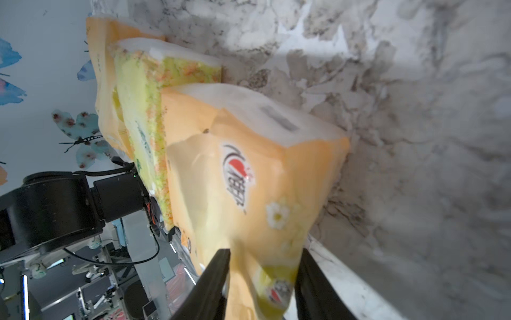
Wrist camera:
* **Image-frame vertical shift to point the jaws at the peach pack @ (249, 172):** up
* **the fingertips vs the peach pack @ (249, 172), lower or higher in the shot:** lower
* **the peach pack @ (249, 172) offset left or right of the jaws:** 0.3 cm to the left
